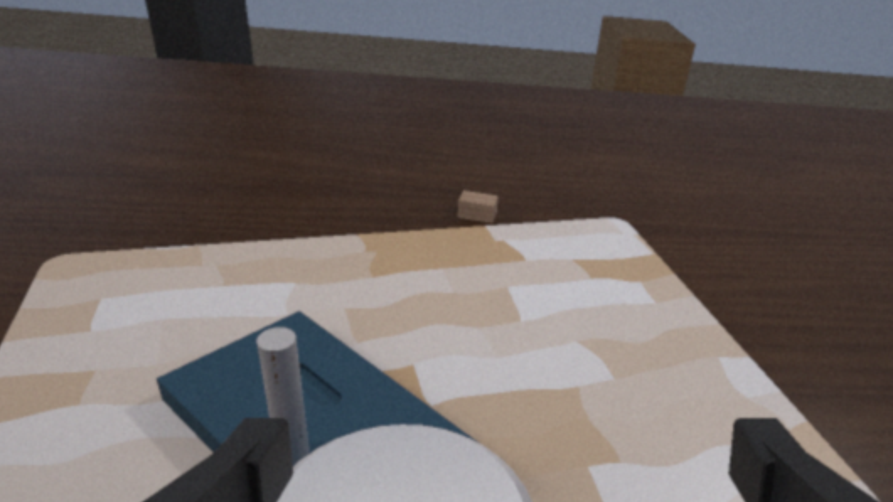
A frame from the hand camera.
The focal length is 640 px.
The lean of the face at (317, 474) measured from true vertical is 90°.
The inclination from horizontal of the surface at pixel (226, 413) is 0°.
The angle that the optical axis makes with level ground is 32°.
